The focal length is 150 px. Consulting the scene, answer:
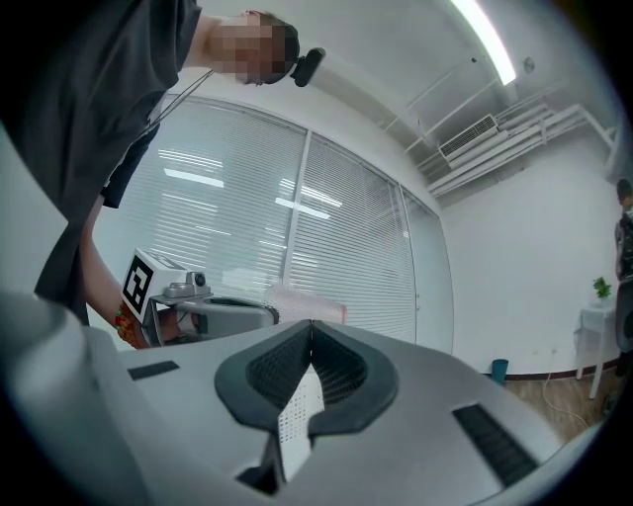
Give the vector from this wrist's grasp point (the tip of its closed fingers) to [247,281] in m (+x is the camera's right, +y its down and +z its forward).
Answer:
(-0.277, 0.079, 0.488)

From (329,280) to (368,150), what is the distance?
56.44 inches

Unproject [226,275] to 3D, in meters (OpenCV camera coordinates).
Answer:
(-0.364, 0.105, 0.563)

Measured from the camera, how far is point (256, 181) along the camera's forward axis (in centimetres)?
73.4

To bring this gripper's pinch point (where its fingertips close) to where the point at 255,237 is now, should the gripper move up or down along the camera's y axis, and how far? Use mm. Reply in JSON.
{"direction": "up", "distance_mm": 110}

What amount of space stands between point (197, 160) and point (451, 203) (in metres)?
3.047

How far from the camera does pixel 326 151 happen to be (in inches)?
42.16

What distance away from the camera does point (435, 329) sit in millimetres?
1126

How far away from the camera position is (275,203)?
0.750 m

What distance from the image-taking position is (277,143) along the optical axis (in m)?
0.870

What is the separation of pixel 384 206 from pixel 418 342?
119.0 centimetres

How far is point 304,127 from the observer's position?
102.8 centimetres

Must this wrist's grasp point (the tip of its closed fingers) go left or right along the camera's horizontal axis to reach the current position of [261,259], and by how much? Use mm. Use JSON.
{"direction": "left", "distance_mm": 232}

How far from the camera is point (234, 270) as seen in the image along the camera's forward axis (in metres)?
0.583

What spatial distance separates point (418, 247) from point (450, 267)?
0.952m

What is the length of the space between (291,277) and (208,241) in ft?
1.315

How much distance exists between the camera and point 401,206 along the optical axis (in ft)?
4.397

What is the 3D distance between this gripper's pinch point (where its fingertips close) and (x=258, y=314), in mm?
68

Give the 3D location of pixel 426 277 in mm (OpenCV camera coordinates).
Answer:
(1070, 261, 1228)

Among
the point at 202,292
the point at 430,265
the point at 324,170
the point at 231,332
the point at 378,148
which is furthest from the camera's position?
the point at 378,148

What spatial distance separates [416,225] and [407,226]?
223 mm

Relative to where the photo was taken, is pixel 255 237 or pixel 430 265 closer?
pixel 255 237

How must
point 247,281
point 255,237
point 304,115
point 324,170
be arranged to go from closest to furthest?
point 247,281 → point 255,237 → point 324,170 → point 304,115

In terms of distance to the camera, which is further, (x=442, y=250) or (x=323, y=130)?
(x=442, y=250)

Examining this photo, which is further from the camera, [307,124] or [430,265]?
[430,265]

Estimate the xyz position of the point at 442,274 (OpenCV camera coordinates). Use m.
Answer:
(1.504, 0.287, 1.440)

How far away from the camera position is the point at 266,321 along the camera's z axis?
0.487 feet
